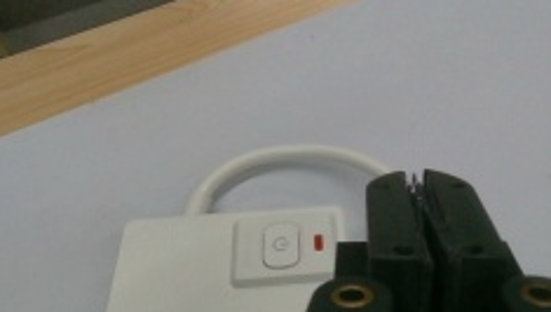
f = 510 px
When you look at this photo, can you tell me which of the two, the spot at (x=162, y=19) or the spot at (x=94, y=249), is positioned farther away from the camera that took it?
the spot at (x=162, y=19)
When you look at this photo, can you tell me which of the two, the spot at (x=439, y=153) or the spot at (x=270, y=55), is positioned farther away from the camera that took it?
the spot at (x=270, y=55)
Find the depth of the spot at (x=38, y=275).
8.9 inches
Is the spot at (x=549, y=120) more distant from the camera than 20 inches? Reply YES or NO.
NO
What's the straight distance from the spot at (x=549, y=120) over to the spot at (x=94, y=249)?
8.9 inches
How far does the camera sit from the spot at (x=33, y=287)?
8.8 inches
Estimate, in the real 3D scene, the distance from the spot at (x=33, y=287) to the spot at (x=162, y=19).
8.3 inches
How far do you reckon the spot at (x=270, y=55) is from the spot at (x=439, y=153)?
4.7 inches
